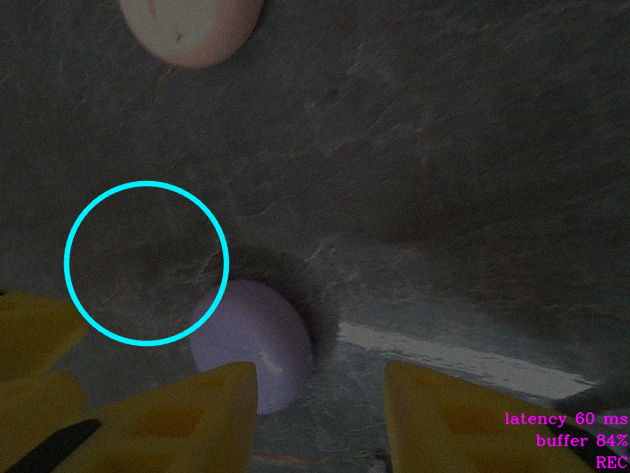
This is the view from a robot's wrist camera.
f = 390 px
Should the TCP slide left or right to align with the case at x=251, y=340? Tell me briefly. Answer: The case at x=251, y=340 lies to the gripper's left.
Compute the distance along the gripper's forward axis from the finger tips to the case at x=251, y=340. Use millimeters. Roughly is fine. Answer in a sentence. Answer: Depth-wise, along the approach, the case at x=251, y=340 lies in front of the fingers by 29 millimetres.
